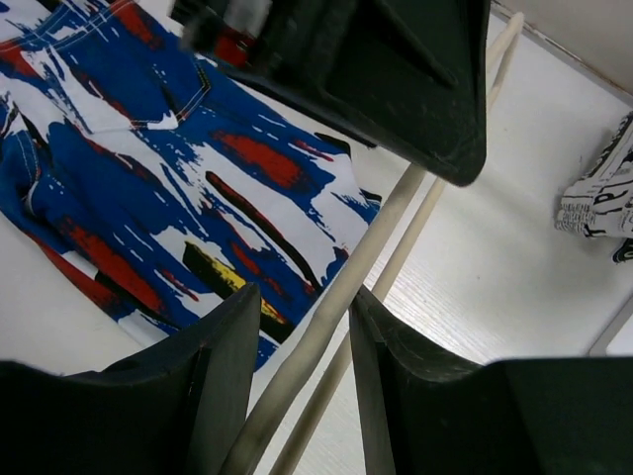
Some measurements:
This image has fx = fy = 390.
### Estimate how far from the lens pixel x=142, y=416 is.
Roughly 51 mm.

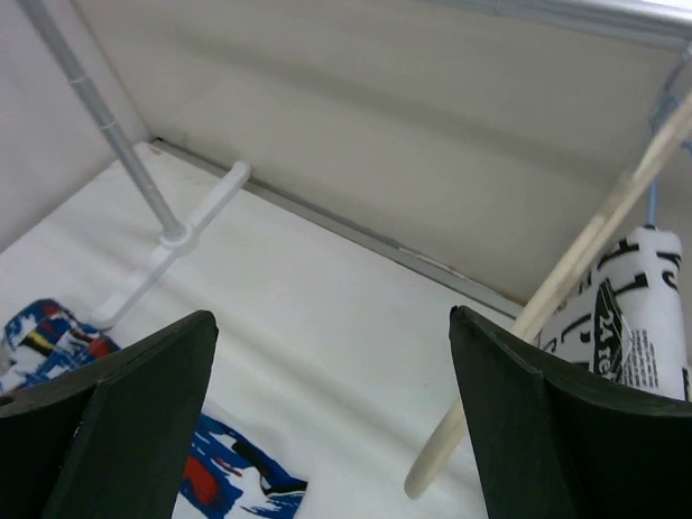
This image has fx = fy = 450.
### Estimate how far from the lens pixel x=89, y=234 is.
Roughly 777 mm.

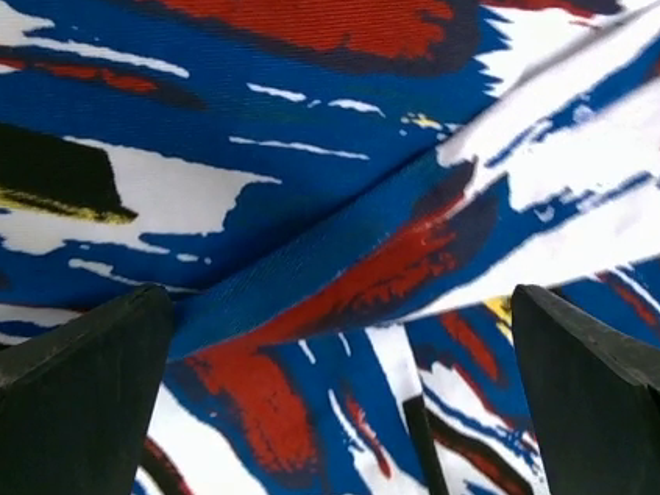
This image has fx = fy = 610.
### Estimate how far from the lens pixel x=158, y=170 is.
Roughly 178 mm.

